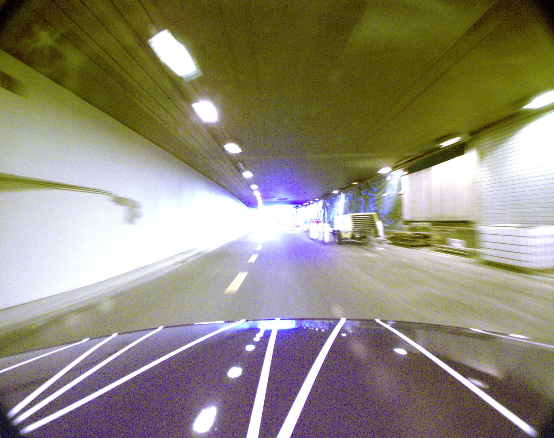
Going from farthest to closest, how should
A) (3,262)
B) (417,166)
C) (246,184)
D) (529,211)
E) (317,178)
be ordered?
1. (246,184)
2. (317,178)
3. (417,166)
4. (529,211)
5. (3,262)

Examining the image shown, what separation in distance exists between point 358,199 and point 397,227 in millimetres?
5813

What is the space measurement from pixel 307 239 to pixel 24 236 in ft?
44.4

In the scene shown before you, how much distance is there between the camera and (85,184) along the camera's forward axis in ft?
15.0

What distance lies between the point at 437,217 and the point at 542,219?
3424mm

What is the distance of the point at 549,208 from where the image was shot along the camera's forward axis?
16.9 feet

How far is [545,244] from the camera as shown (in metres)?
4.64

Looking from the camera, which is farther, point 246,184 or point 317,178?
point 246,184

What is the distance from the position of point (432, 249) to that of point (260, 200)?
21.3 metres

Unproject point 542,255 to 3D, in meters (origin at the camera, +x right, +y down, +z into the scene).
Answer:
(6.32, 0.83, 4.65)

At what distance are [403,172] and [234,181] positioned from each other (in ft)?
34.0

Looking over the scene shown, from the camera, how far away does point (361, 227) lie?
962 centimetres

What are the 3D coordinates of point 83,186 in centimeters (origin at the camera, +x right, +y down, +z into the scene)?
(-451, -80, 450)

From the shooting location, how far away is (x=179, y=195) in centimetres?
892

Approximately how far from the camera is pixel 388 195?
12.3 m

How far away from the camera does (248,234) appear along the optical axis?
2260 centimetres

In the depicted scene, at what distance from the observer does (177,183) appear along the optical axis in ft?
29.0

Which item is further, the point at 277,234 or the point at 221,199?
the point at 277,234

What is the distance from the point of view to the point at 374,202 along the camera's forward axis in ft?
45.8

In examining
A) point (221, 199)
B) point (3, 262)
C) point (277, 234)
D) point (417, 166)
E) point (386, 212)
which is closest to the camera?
point (3, 262)

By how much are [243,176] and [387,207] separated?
9196mm

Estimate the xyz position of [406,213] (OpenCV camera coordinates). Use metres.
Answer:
(7.09, -0.42, 10.76)
